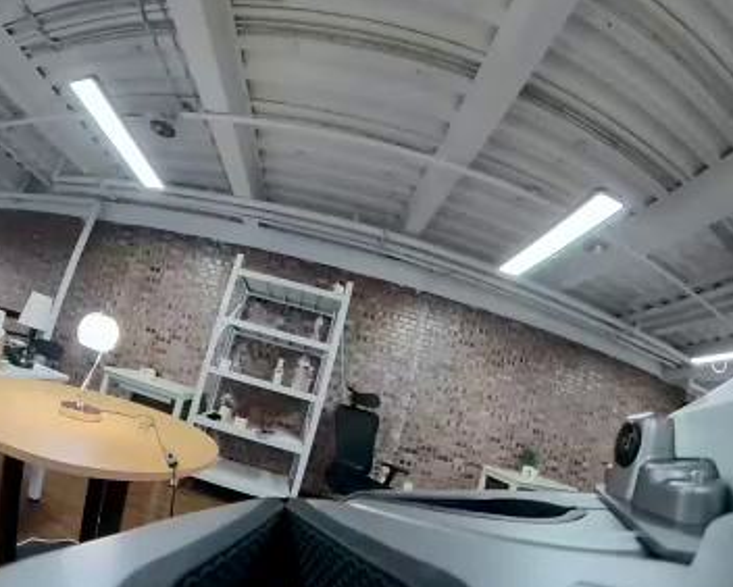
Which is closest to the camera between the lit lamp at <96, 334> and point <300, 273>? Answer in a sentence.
The lit lamp at <96, 334> is nearer the lens.
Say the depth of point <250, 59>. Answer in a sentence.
It's about 1.81m away.
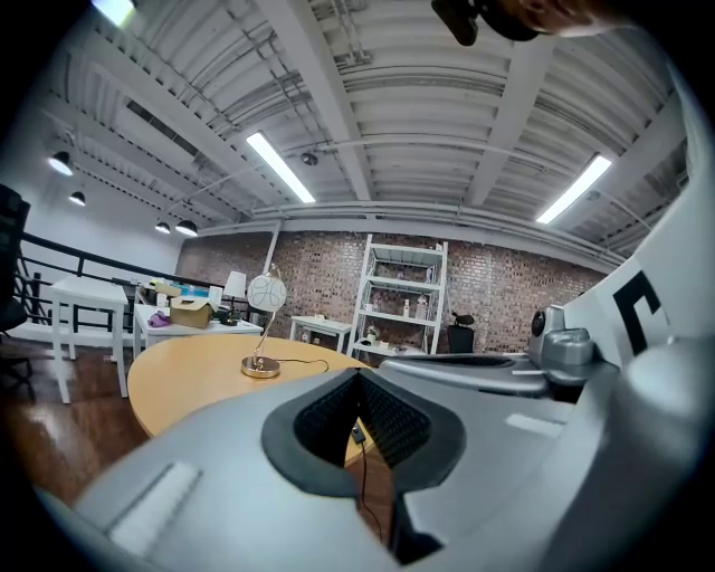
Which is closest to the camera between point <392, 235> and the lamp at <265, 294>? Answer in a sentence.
The lamp at <265, 294> is nearer the lens.
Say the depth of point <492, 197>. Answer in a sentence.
It's about 2.01m away.
